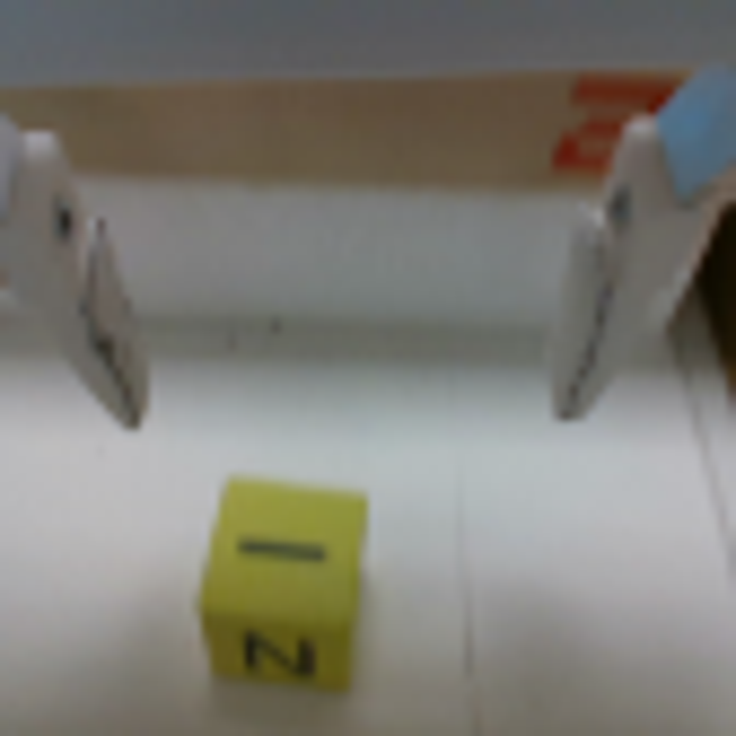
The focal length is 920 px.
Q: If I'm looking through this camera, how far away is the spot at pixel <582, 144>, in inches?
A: Approximately 8.7 inches.
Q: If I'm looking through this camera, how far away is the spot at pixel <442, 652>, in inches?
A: Approximately 9.1 inches.
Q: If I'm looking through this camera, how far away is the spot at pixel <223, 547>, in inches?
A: Approximately 8.1 inches.
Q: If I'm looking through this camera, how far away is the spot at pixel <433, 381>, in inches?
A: Approximately 11.1 inches.
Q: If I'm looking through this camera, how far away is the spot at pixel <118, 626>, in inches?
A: Approximately 9.1 inches.
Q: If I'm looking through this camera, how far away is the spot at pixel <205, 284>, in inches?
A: Approximately 11.1 inches.
